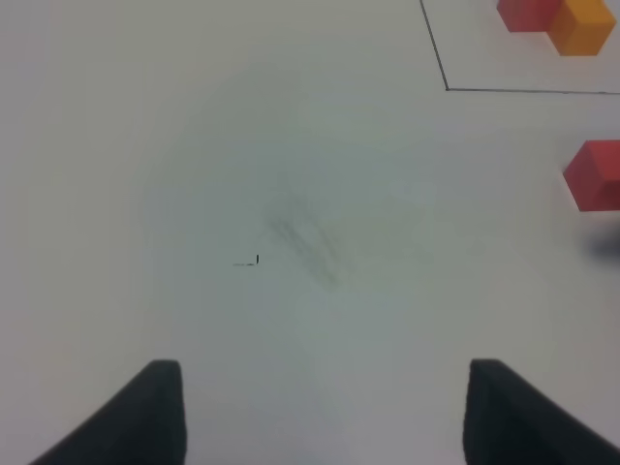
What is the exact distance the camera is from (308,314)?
40.3cm

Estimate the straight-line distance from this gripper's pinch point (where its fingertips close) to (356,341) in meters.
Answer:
0.274

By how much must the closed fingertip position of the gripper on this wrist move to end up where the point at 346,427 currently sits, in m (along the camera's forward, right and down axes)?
(0.236, 0.015, 0.087)

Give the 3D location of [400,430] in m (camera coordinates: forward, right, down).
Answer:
(0.361, 0.052, 0.119)

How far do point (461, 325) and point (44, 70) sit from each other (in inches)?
16.33

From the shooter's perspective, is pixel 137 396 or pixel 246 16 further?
pixel 246 16

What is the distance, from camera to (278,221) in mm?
448

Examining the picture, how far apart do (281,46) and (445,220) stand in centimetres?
24.5

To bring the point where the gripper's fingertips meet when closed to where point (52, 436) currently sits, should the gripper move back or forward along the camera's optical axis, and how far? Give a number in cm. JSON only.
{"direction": "back", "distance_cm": 3.5}

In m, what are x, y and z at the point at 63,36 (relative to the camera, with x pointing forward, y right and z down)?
(0.551, -0.234, -0.186)

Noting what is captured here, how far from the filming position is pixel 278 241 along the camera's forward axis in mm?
437

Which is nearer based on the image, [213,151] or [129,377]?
[129,377]

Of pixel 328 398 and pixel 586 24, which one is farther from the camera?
pixel 586 24

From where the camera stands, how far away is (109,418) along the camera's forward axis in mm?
102

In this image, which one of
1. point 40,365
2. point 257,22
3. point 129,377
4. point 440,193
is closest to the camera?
point 129,377

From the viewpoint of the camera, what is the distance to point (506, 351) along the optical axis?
0.399 meters

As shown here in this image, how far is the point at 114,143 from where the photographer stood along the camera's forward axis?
0.481 m

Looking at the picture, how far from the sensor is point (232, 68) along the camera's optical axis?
0.548 m

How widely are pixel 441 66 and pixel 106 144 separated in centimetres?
32.1

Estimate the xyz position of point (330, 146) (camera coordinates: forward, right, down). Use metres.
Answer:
(0.500, 0.013, -0.076)

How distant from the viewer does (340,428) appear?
359 millimetres

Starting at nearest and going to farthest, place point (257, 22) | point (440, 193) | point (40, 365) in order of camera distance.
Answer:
1. point (40, 365)
2. point (440, 193)
3. point (257, 22)

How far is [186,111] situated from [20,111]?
5.28 inches

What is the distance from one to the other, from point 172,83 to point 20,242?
0.196 metres

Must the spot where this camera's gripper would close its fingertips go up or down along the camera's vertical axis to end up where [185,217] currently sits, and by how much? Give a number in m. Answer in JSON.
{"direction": "up", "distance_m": 0.044}

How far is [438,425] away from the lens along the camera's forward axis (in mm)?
365

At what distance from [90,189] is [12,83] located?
143mm
